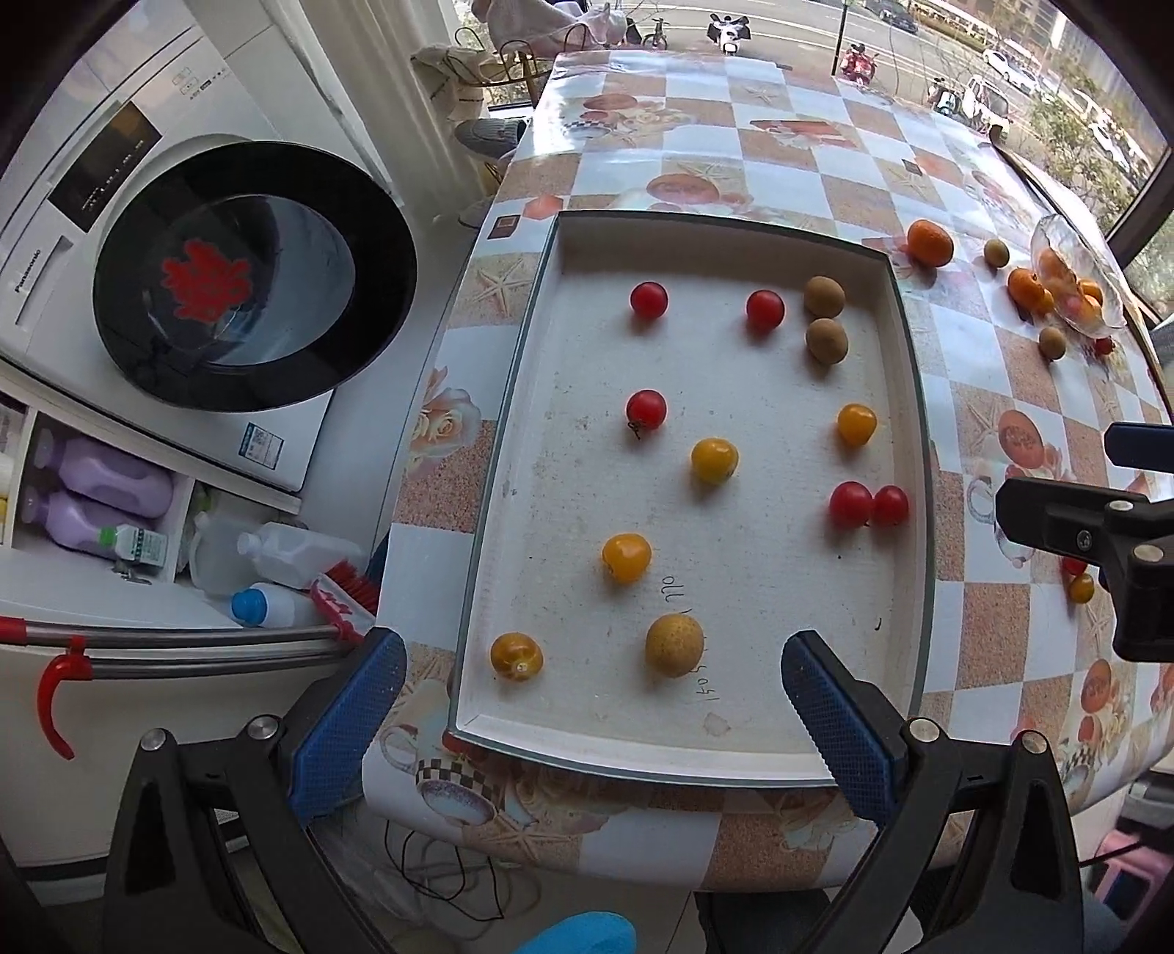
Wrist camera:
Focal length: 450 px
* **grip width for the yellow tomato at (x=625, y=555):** 0.022m
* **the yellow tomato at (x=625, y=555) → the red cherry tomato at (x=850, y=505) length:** 0.109m
